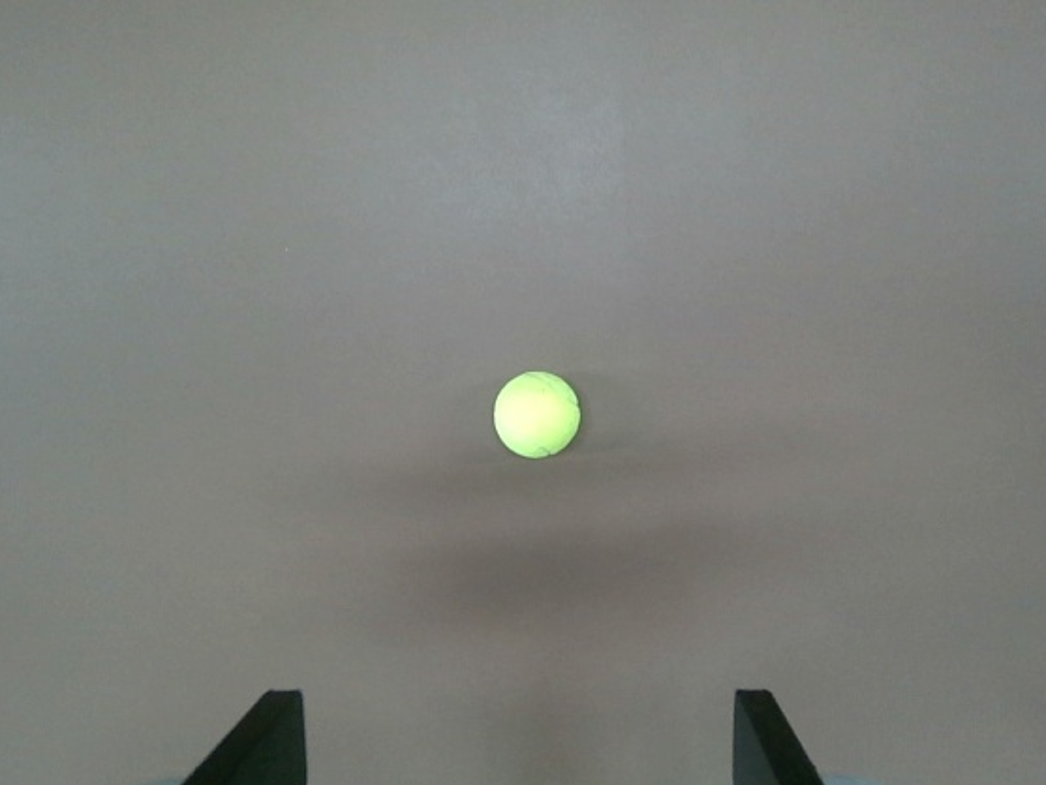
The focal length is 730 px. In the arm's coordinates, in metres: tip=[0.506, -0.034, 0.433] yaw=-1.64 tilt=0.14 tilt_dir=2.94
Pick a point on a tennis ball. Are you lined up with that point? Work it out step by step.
Tennis ball: at (538, 414)
Where the gripper would land: (563, 389)
Gap right in the picture ~ -0.019 m
Gap up in the picture ~ -0.015 m
Picture right, in the arm's axes = (cos(yaw), sin(yaw)) = (cos(-1.64), sin(-1.64)) = (-0.069, -0.998)
Picture up, in the arm's axes = (-sin(yaw), cos(yaw)) = (0.998, -0.069)
Move = gap right * picture right + gap up * picture up = -0.019 * (-0.069, -0.998) + (-0.015) * (0.998, -0.069) = (-0.014, 0.020) m
New position = tip + move = (0.506, -0.034) + (-0.014, 0.020) = (0.492, -0.014) m
Length of the move = sqrt((-0.014)**2 + 0.020**2) = 0.024 m
Lined up (within 0.02 m)? 0.024 >= 0.02, so no
